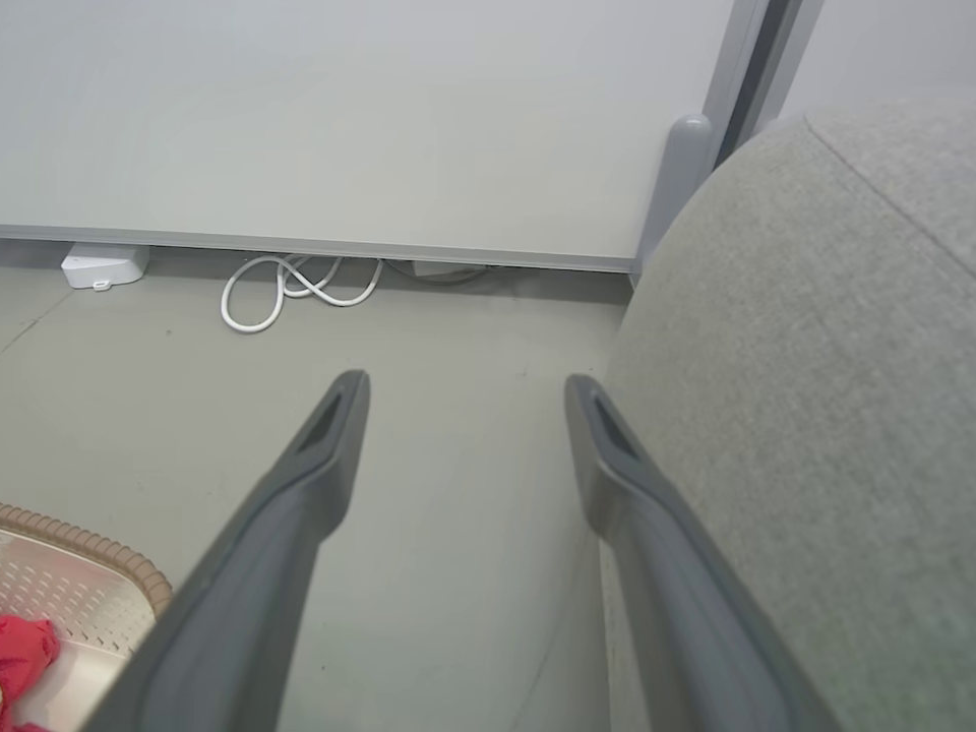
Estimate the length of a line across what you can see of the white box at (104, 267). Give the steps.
Physical size ≈ 10.4 cm
Endpoints: (61, 266), (144, 269)
Size in the image = √((144 - 61)² + (269 - 266)²) = 83 px
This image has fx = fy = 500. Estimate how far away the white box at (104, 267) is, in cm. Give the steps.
Depth = focal length · physical size / size in the image = 500 · 10.4 / 83 = 62.7 cm
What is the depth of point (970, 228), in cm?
11.6
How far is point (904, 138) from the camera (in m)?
0.156
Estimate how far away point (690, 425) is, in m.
0.178
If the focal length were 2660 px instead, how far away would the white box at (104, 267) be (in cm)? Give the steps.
Depth = focal length · physical size / size in the image = 2660 · 10.4 / 83 = 333.3 cm
